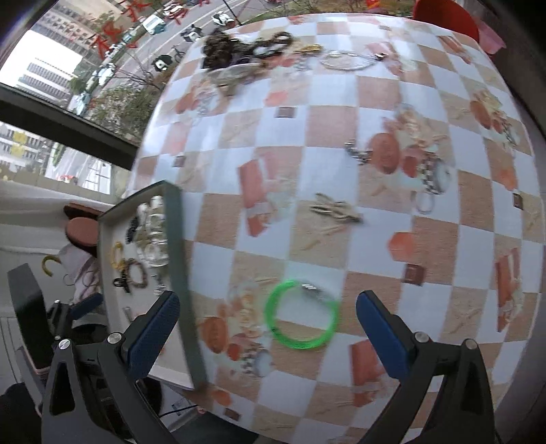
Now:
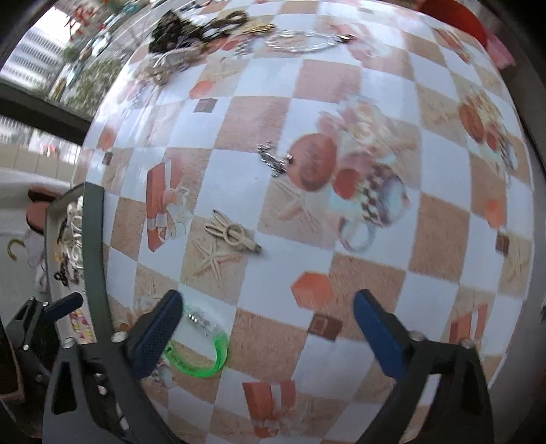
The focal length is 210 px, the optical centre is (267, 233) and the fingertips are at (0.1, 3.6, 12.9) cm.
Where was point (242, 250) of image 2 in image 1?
[346, 222]
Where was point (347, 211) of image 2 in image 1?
[414, 186]
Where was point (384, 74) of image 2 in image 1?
[416, 85]
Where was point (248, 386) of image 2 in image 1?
[354, 347]
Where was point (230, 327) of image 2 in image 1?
[340, 290]
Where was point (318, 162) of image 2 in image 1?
[390, 153]
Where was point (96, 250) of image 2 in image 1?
[178, 247]
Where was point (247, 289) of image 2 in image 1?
[353, 253]
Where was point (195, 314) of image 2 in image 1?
[309, 283]
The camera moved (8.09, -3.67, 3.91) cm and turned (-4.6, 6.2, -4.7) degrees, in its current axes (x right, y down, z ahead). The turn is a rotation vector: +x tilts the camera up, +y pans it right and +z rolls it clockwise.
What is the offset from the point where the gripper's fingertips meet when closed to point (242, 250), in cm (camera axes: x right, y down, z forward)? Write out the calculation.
Same point in image 1: (346, 222)
Lens distortion: small
Without the rotation = (346, 222) rotated by (4.6, -6.2, 4.7) degrees = (323, 211)
Disparity in x = 323 - 242 = 81 px
Pixels from centre = 323 - 267 = 56 px
Depth = (focal length · move right - pixels from centre · move ahead) / disparity = (210 · 8.09 - 56 · 3.91) / 81 = (1698.9 - 218.96) / 81 = 1479.94 / 81 = 18.3 cm
Right of the camera = (x - centre x) · depth / focal length = (242 - 267) · 18.3 / 210 = -2.2 cm
Down from the camera = (y - centre y) · depth / focal length = (250 - 233) · 18.3 / 210 = 1.5 cm
From the fingertips = (right, down, depth) - fingertips = (-2.2, 1.5, 18.3) - (0.1, 3.6, 12.9) = (-2.3, -2.1, 5.4) cm
Between the fingers? no
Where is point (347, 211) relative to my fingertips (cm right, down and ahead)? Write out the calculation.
Same point in image 1: (414, 186)
Lens distortion: too large to triangulate
Depth ≈ 15.5 cm
Right of the camera ≈ 6.3 cm
Down from the camera ≈ -1.7 cm
From the fingertips = (right, down, depth) - fingertips = (6.3, -1.7, 15.5) - (0.1, 3.6, 12.9) = (6.2, -5.3, 2.6) cm
Between the fingers? no
